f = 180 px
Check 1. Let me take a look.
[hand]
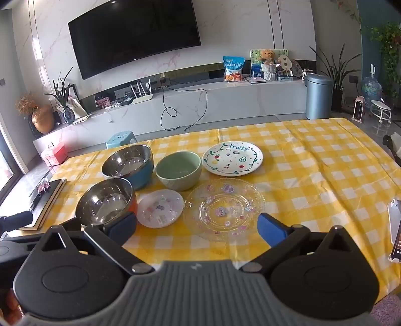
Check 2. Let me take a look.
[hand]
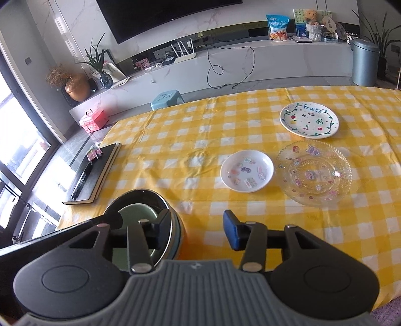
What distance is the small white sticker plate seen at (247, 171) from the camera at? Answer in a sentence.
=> From the lens, the small white sticker plate seen at (247, 171) is about 0.330 m away.
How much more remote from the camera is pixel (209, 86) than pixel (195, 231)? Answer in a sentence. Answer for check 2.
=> The additional distance from the camera to pixel (209, 86), beyond pixel (195, 231), is 1.184 m.
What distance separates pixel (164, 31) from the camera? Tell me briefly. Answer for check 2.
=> The camera is separated from pixel (164, 31) by 1.338 m.
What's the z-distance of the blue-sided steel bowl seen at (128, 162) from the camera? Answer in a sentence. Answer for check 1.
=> Seen from the camera, the blue-sided steel bowl seen at (128, 162) lies at a depth of 0.427 m.
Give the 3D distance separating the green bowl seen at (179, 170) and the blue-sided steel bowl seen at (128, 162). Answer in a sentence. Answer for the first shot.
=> The Euclidean distance from the green bowl seen at (179, 170) to the blue-sided steel bowl seen at (128, 162) measures 0.126 m.
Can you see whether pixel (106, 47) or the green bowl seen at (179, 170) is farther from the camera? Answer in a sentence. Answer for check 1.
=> Depth comparison of pixel (106, 47) and the green bowl seen at (179, 170): the farther is pixel (106, 47).
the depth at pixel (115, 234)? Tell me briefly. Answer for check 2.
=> Measured from the camera, pixel (115, 234) is 0.083 m away.
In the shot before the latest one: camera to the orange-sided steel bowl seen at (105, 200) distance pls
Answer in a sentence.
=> In camera coordinates, the orange-sided steel bowl seen at (105, 200) has a depth of 0.331 m.
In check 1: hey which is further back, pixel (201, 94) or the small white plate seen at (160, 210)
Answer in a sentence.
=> Of pixel (201, 94) and the small white plate seen at (160, 210), the one sitting further away is pixel (201, 94).
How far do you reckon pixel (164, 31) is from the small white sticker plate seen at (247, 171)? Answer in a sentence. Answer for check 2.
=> distance from pixel (164, 31) to the small white sticker plate seen at (247, 171) is roughly 1.637 m
